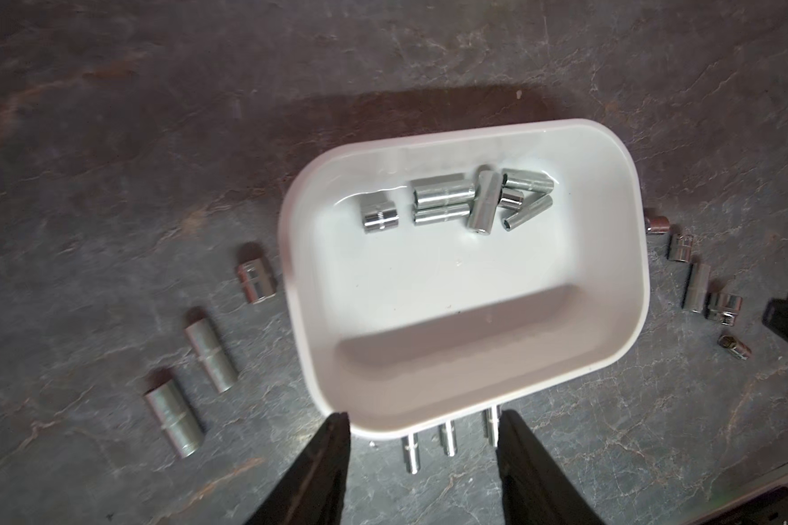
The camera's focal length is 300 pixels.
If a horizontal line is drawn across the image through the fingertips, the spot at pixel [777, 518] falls below it.
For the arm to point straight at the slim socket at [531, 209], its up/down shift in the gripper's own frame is 0.004 meters up.
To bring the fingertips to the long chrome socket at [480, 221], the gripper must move 0.047 meters to the right, 0.002 meters up and 0.164 meters forward.
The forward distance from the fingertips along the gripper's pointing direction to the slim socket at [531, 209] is 0.185 meters.
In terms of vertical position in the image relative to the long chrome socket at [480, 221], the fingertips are further down.
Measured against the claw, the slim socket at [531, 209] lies right.
